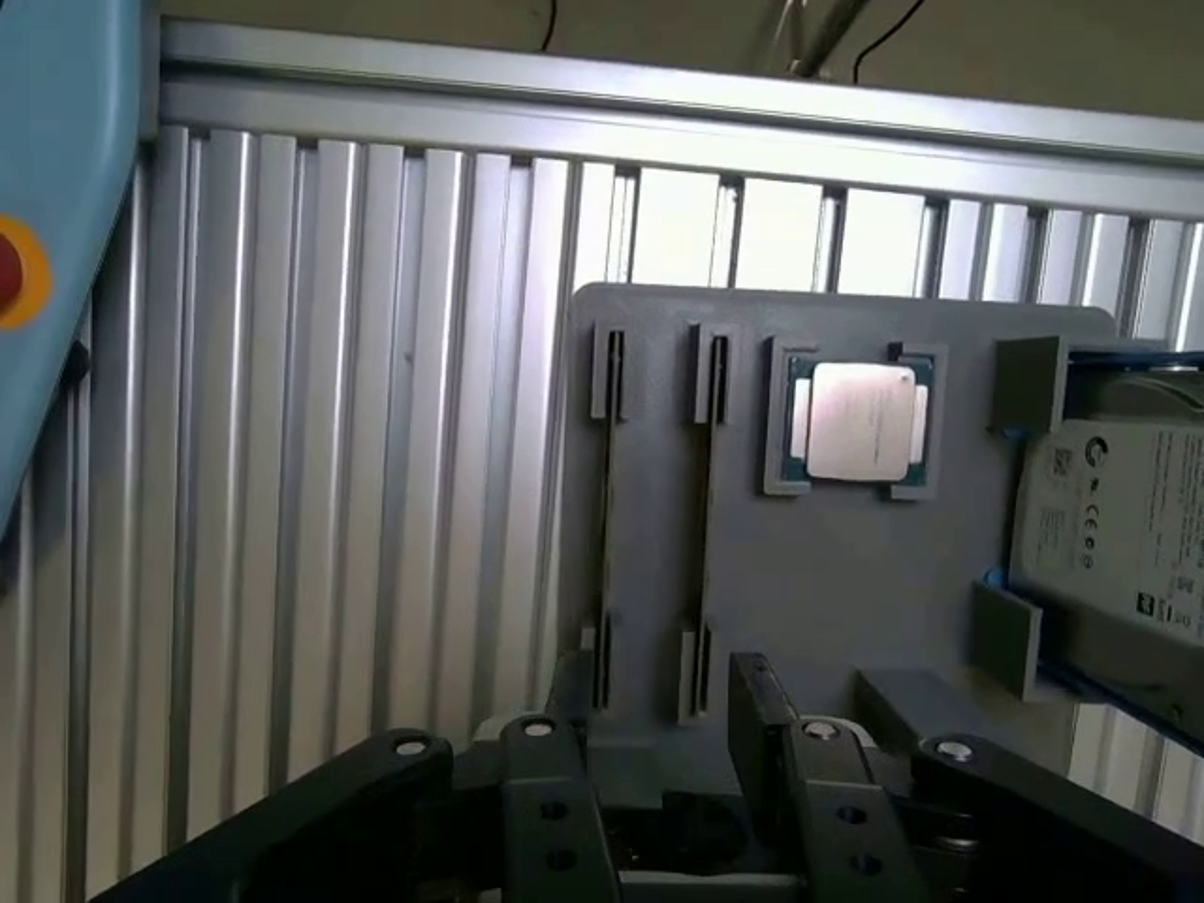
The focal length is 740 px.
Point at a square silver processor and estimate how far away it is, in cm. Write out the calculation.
Location: (862, 424)
Endpoints: (855, 364), (855, 480)
Size in pixels = 480 - 364 = 116 px
True size ~ 4.2 cm
Distance = focal length * true size / size in pixels = 740 * 4.2 / 116 = 26.8 cm
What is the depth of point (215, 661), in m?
0.290
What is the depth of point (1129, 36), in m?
1.099
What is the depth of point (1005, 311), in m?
0.278
